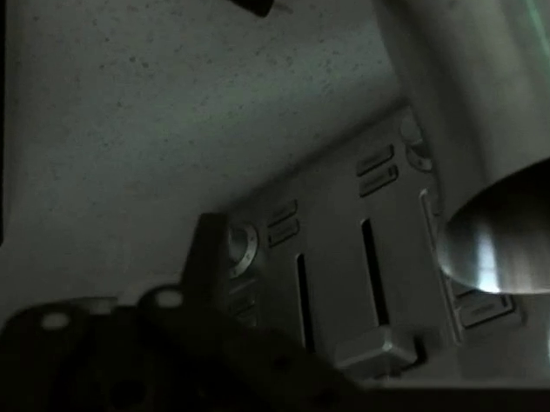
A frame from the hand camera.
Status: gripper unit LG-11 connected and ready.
For this photo, is point [287, 346] or point [403, 157] closer to the camera? Answer in JSON.
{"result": "point [287, 346]"}

How far is the toaster at [340, 262] to point [518, 43], in inches? Answer in JSON.
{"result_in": 7.1}

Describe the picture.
A dim, tilted close-up shows a toaster's control panel with dials, buttons and lever slots beside a speckled surface, with a shiny metal cylinder at the right and dark gripper parts at the lower left.

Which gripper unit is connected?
LG-11

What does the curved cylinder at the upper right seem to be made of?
It seems to be made of shiny metal.

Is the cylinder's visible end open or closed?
The visible end of the cylinder is open.

What's the z-distance of the toaster at [340, 262] from the camera, in inches? Answer in JSON.
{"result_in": 13.4}

